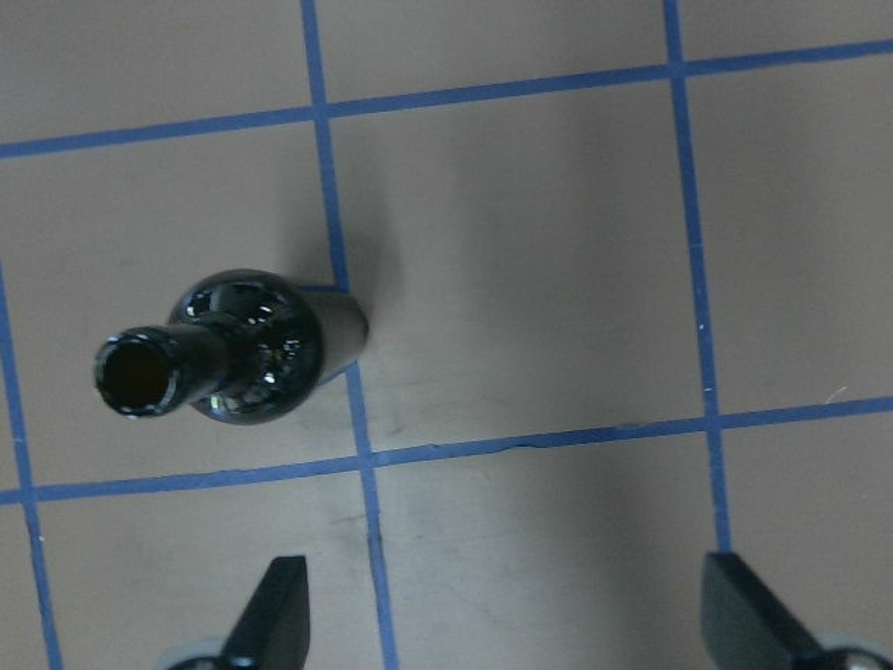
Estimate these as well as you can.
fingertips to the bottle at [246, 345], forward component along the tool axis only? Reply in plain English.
The approach-axis offset between the TCP and the bottle at [246, 345] is 3.9 inches.

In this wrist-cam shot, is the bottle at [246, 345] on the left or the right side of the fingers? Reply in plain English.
Aligning the TCP with the bottle at [246, 345] requires a shift to the left.

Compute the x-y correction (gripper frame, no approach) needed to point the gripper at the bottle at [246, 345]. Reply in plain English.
To center the bottle at [246, 345] on the tool axis, the gripper moves 3.7 inches to the left and 1.7 inches up.

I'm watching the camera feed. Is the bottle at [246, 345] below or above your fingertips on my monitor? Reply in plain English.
The bottle at [246, 345] appears above the fingertips in the image.

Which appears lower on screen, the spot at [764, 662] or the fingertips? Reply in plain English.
In the image, the spot at [764, 662] appears lower than the fingertips.

